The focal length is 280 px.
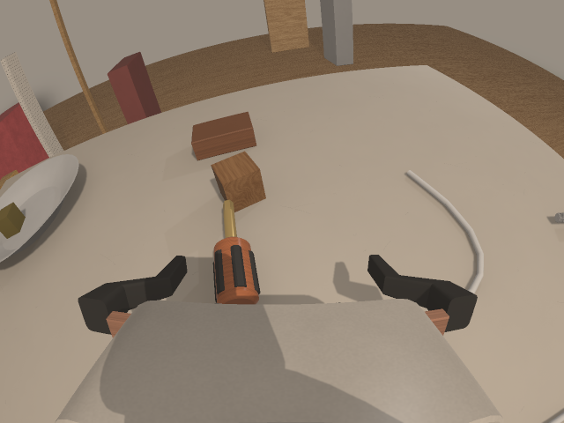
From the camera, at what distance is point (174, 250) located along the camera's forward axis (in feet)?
0.626

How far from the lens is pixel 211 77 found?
2.536 metres

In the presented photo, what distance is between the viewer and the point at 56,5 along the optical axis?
44.81 inches

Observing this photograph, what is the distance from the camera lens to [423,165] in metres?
0.223

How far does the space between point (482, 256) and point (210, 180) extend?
219mm

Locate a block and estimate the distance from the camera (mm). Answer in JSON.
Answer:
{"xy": [223, 136], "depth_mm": 253}

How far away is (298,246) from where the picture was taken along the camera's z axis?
182mm

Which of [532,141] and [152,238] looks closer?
[152,238]

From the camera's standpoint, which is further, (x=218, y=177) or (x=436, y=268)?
(x=218, y=177)

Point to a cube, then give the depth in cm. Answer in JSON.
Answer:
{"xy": [239, 181], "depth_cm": 19.4}

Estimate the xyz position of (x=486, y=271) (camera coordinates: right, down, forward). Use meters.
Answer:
(0.130, 0.039, 0.147)

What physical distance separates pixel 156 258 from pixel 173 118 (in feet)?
0.765

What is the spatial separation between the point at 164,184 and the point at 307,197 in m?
0.133

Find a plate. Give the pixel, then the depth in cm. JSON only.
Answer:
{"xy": [38, 200], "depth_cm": 26.2}

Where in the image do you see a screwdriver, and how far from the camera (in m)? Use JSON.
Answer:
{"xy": [234, 265], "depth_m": 0.148}

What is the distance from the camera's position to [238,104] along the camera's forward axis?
1.140 feet

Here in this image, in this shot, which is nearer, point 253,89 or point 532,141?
point 532,141

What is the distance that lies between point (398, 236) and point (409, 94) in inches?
9.49

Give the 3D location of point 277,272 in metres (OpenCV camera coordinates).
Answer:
(-0.003, 0.037, 0.170)

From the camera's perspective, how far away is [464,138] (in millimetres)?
246

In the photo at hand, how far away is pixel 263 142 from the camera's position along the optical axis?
0.897ft
